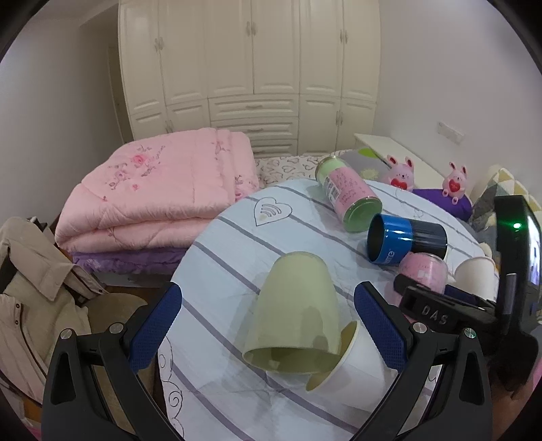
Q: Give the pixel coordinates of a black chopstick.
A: No black chopstick in this image
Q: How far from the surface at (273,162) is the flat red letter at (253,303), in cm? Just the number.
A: Not in the image
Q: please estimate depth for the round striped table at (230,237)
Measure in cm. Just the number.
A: 29.0
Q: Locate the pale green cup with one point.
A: (295,315)
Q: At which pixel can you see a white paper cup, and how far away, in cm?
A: (352,370), 10.3 centimeters
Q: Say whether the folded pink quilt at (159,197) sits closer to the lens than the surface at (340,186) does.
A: No
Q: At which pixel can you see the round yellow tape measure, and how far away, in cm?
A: Round yellow tape measure not visible
